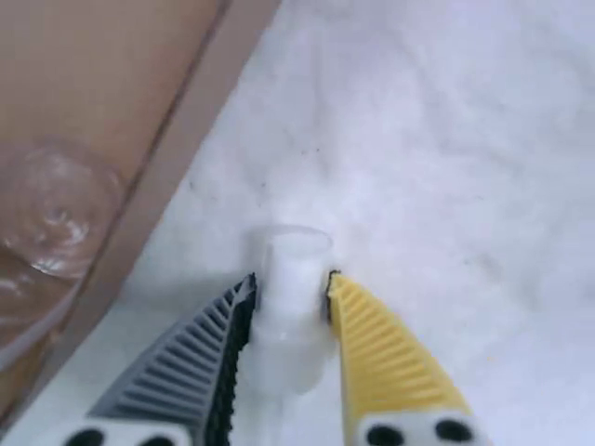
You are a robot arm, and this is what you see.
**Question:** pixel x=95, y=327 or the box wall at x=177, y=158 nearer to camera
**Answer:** box wall at x=177, y=158

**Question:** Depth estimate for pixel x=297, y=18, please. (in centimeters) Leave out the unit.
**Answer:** 10.3

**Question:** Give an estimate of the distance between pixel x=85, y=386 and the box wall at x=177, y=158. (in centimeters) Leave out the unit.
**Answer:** 9.6

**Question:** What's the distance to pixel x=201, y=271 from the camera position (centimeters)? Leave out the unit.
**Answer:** 13.3

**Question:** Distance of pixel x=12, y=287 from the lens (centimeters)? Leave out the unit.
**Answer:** 12.0

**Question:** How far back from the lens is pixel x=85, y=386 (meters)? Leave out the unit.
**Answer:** 0.153

